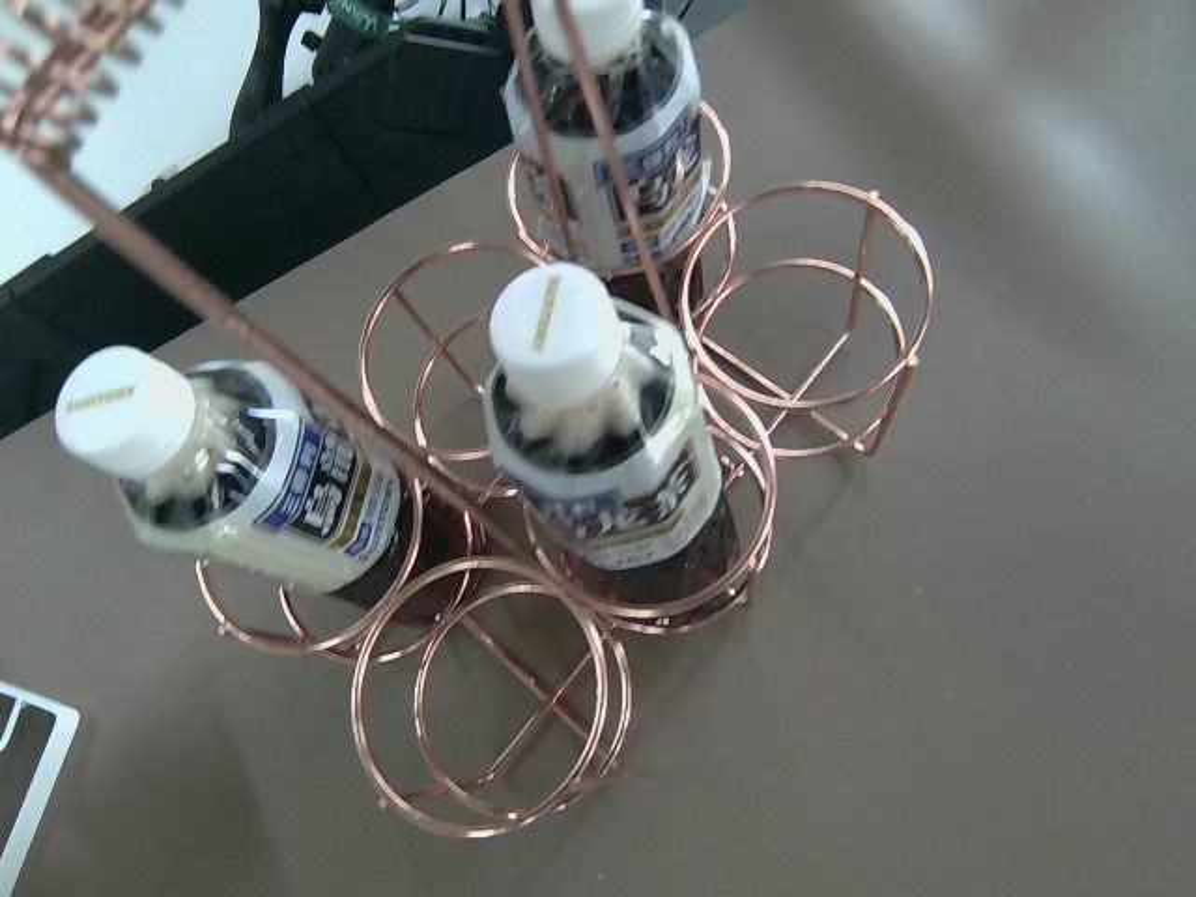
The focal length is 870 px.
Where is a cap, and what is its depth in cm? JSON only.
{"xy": [126, 406], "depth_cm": 25.1}
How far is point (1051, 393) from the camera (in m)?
0.455
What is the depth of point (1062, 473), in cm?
43.5
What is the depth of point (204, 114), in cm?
78.2
